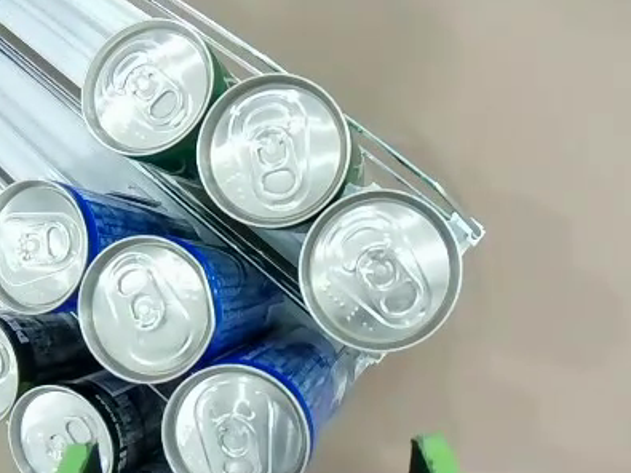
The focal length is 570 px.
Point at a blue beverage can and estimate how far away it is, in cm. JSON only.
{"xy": [243, 422], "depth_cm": 18.8}
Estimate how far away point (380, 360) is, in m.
0.32
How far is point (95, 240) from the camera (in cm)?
20.4
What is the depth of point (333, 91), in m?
0.32
